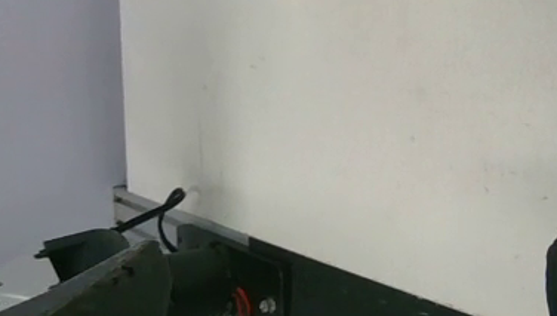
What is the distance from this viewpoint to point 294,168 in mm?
472

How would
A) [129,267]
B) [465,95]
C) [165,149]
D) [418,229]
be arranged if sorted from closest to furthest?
[129,267] < [465,95] < [418,229] < [165,149]

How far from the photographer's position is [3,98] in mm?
764

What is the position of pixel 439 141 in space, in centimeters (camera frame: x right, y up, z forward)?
(8.9, 0.9, 34.4)

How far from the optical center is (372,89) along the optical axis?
39.1 centimetres

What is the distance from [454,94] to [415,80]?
31 millimetres

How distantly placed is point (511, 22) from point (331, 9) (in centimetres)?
14.9

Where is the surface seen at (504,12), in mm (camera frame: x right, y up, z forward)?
(110, 71, 301)

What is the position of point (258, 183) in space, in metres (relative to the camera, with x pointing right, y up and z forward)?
(-0.014, -0.020, 0.519)

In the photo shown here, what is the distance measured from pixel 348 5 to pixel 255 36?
0.118 meters

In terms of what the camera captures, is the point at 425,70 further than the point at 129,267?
Yes

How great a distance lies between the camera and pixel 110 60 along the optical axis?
822 mm

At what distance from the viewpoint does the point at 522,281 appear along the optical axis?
11.90 inches

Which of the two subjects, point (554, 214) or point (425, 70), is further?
point (425, 70)

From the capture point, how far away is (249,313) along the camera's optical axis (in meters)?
0.533

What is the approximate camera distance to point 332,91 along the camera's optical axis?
42.5 cm

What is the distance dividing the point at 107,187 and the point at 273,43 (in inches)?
16.72

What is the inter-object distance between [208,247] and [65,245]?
0.115 meters

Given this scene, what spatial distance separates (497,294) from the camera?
0.316 m

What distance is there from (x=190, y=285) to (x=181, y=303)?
0.016 meters

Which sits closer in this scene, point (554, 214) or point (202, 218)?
point (554, 214)

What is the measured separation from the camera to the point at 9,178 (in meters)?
0.775

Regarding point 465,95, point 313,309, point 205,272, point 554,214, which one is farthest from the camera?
point 205,272
